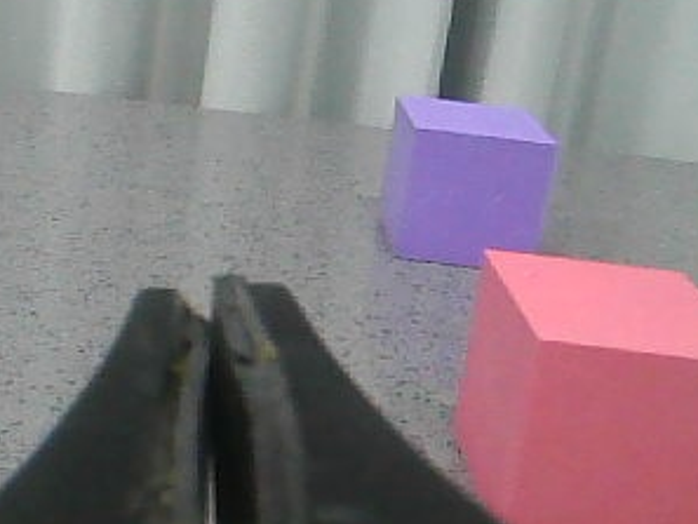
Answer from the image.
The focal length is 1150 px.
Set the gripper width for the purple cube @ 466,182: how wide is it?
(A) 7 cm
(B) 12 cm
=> A
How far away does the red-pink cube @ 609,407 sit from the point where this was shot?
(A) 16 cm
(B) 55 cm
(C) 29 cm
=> C
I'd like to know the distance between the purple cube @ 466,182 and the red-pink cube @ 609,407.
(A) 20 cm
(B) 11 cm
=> A
